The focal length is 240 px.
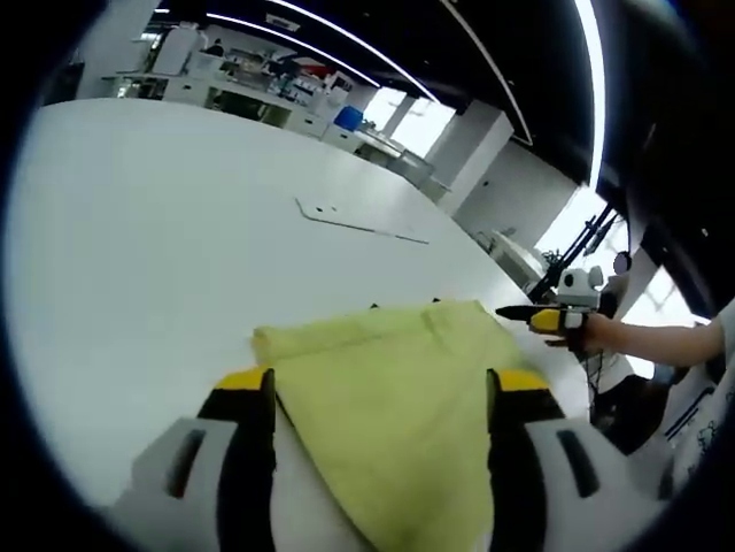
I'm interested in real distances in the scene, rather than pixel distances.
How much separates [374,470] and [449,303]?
0.904ft

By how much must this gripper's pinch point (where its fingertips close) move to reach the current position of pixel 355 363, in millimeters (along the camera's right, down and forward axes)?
(-15, 22, 56)

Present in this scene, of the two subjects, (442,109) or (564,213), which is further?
(442,109)

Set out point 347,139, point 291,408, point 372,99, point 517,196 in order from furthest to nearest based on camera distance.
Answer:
point 372,99, point 517,196, point 347,139, point 291,408

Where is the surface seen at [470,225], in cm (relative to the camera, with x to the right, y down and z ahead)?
(201.2, -98.5, 498.6)

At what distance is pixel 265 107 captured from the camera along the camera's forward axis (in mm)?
2206

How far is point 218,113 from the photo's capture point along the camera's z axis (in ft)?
1.73

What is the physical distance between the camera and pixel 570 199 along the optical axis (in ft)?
11.55

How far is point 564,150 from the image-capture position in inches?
125.23

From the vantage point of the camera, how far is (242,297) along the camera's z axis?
0.561 ft

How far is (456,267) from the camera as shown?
0.52 m

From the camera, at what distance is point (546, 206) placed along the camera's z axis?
12.717ft

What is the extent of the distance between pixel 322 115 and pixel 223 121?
1862 mm

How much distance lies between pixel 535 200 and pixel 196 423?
5.34 metres

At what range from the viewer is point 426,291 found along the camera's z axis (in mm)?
348

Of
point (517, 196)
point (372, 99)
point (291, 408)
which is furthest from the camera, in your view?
point (372, 99)

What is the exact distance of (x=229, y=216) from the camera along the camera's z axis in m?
0.23

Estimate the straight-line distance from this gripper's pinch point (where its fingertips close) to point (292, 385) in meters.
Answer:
0.06

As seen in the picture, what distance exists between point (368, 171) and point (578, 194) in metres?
4.93

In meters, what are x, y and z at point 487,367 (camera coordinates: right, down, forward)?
(0.141, 0.124, 0.272)

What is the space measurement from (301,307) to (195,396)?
119 millimetres

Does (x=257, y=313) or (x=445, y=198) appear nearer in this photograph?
(x=257, y=313)

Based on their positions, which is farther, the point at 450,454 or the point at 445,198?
the point at 445,198

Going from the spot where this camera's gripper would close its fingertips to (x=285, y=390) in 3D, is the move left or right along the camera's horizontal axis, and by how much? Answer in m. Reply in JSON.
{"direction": "left", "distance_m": 0.056}

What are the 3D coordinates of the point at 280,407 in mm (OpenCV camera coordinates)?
(-60, 85, 124)

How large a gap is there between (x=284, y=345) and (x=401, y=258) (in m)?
0.27

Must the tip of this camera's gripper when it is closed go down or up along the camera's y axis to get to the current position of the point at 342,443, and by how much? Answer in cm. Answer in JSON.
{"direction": "down", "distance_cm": 5.6}
